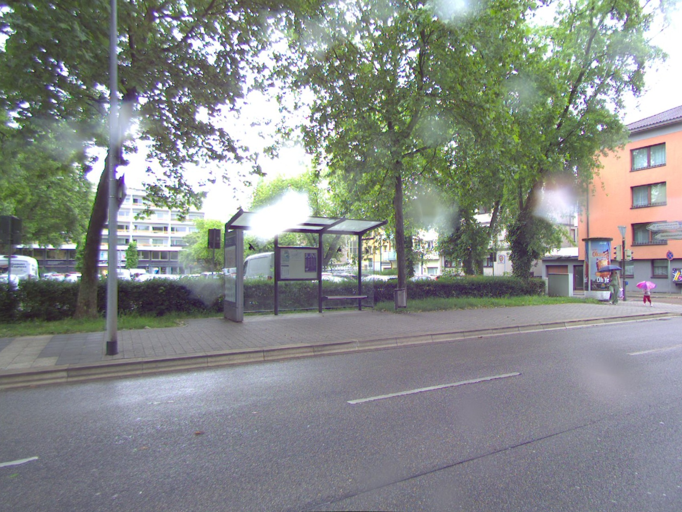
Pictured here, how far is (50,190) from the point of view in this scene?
46416 mm

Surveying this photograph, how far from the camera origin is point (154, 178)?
1572cm

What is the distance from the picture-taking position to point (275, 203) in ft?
139

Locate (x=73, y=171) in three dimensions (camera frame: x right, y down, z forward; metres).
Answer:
(-30.33, -9.22, 48.87)

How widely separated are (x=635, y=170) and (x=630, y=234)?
4.69 metres

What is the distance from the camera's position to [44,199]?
52.7 meters

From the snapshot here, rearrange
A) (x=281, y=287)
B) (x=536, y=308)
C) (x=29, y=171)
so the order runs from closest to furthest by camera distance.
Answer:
(x=536, y=308), (x=281, y=287), (x=29, y=171)

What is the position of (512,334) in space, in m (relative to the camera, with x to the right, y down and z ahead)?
(4.15, 1.81, 9.95)

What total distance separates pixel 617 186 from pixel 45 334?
37.3 m

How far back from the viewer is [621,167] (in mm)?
32250

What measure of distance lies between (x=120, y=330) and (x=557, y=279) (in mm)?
19745

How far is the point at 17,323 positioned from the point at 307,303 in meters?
8.37

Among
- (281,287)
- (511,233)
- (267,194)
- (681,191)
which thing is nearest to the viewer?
(281,287)

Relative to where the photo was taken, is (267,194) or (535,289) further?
(267,194)

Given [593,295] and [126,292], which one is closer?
[126,292]

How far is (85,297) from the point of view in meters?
11.0

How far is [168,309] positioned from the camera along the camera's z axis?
13.1m

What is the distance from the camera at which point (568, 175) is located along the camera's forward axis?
17.3 meters

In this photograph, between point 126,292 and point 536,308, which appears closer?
point 126,292

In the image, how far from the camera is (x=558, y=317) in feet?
39.4

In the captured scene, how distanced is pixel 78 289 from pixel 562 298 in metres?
17.3

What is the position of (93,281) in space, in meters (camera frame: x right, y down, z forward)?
(-6.50, 0.65, 11.27)

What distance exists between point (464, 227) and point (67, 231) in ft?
174
